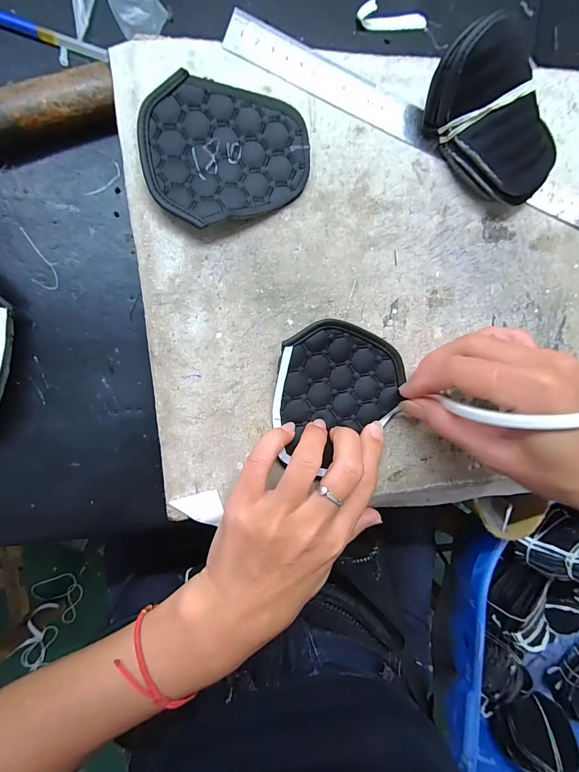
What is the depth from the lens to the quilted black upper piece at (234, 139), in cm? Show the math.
Opposite edges: (137, 145), (310, 145)
Physical size across the line of sight: about 10.7 cm
Size in pixels = 310 - 137 = 173 px
Focal length: about 350 px
Depth = focal length * physical size / size in pixels = 350 * 10.7 / 173 = 21.6 cm
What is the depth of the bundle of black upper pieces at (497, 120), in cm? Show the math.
Opposite edges: (466, 27), (516, 206)
Physical size across the line of sight: about 12.3 cm
Size in pixels = sqrt((516 - 466)^2 + (206 - 27)^2) = 186 px
Depth = focal length * physical size / size in pixels = 350 * 12.3 / 186 = 23.1 cm
